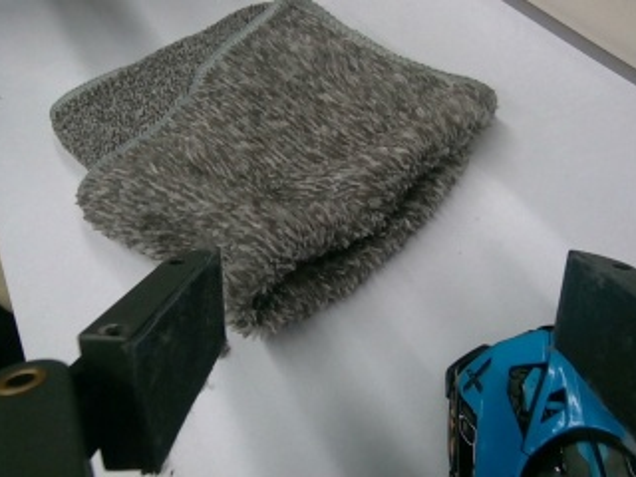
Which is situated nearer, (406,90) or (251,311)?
(251,311)

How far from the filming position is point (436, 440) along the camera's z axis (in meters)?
0.130

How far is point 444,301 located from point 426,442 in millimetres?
47

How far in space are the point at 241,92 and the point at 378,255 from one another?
0.097 metres

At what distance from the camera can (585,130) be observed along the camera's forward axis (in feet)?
0.589

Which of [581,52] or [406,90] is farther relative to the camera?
[581,52]

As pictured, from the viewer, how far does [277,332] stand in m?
0.158

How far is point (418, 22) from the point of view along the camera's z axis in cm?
23.7

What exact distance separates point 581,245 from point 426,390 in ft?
0.262

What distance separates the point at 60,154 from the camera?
0.753 feet

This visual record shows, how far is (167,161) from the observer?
180 mm

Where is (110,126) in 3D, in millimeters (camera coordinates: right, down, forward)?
(-100, -54, 216)

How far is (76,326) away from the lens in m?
0.175

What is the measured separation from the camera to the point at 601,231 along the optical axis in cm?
15.5

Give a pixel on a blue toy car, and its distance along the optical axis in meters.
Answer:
[525, 418], 0.108 meters

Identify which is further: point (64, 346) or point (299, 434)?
point (64, 346)

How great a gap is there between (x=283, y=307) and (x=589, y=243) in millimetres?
115

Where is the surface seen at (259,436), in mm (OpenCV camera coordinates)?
(-19, 64, 141)
